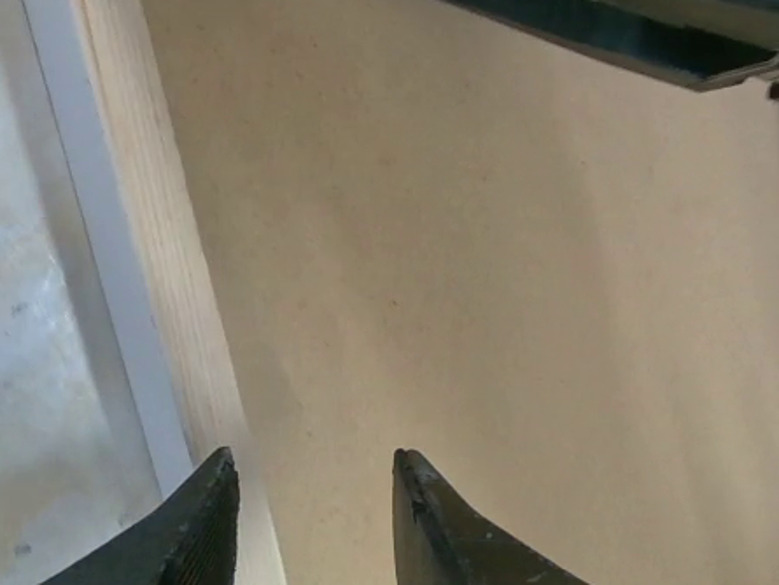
TCP lateral offset to the pale wood rail @ column 149, row 214	Left by 34 millimeters
axial distance tip to the pale wood rail @ column 149, row 214	40 millimeters
